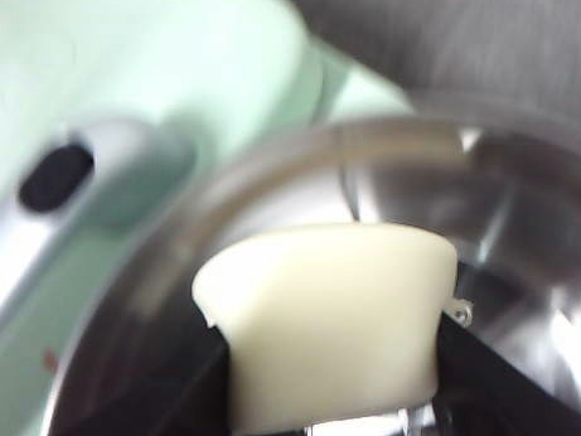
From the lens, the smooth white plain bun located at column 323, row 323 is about 103 mm away.
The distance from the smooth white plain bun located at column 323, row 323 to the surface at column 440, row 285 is 24 mm.
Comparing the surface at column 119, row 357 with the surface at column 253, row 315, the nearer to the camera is the surface at column 253, row 315.
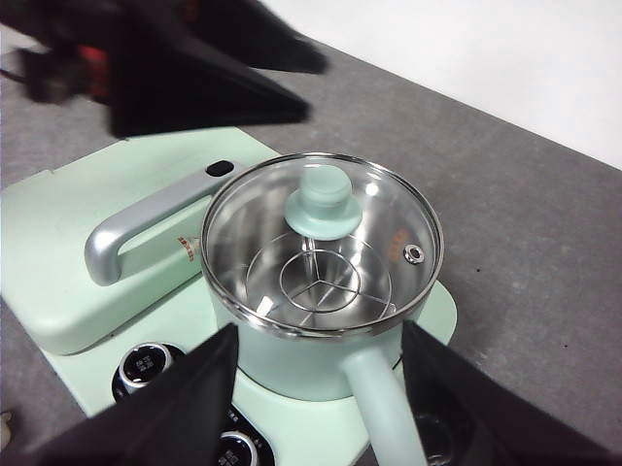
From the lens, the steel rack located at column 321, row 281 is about 324 mm away.
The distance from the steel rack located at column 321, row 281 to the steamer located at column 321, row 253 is 21 mm.
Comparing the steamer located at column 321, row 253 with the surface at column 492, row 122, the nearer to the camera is the steamer located at column 321, row 253.
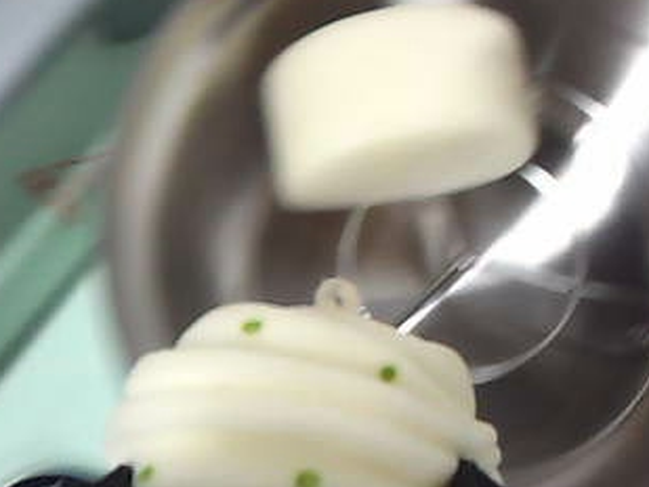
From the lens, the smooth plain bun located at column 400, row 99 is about 211 mm away.
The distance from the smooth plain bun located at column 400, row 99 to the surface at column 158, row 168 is 55 mm.
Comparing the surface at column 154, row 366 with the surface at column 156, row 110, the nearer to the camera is the surface at column 154, row 366.
